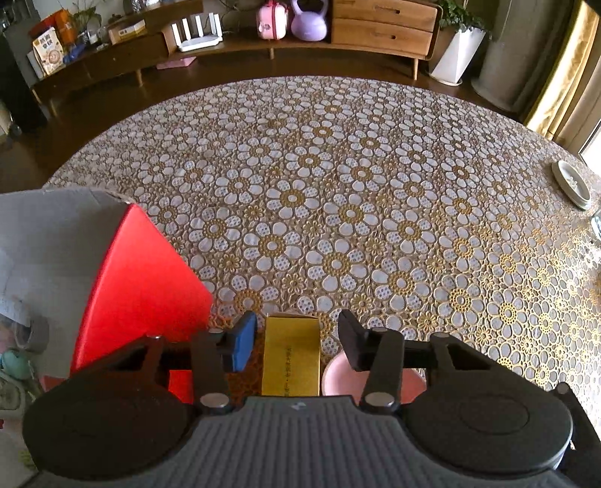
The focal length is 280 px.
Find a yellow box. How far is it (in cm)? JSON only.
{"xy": [291, 357], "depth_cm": 13.8}
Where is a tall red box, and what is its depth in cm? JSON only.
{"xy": [143, 285], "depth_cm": 10.2}
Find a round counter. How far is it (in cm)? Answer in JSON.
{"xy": [376, 158], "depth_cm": 24.8}
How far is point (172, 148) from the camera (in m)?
0.26
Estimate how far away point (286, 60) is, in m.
1.29
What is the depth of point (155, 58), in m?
1.12
